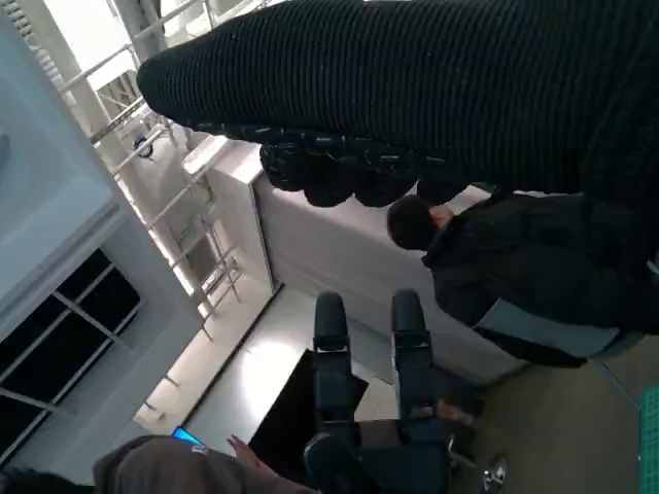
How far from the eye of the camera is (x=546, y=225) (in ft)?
3.563

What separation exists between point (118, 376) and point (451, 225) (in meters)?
3.055

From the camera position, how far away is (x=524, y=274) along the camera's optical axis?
3.546ft

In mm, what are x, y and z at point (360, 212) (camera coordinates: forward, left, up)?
(3123, -246, 248)

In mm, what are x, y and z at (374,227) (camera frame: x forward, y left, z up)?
(3057, -339, 129)

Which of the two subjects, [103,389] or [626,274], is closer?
[626,274]

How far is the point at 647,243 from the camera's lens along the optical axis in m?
1.044

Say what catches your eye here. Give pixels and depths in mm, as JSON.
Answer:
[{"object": "seated person", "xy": [535, 268], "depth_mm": 1065}]

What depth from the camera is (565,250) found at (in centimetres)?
104.7

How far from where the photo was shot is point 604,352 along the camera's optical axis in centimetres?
120.6

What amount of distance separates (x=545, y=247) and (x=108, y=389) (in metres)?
3.344

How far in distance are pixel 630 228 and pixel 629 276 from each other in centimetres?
12.6

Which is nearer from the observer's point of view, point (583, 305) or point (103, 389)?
point (583, 305)

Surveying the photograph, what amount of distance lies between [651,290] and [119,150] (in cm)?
261.2

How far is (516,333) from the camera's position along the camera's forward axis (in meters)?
1.325

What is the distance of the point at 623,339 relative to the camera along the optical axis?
1.124 metres

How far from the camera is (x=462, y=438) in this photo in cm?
378.1

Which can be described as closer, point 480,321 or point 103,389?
point 480,321
